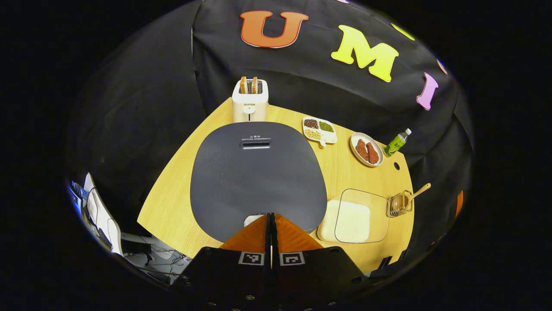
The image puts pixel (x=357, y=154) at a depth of 0.475m.
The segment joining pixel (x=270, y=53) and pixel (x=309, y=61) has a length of 0.180m.
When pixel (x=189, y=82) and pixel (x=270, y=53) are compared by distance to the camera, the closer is pixel (x=270, y=53).
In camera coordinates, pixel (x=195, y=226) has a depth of 0.272m.
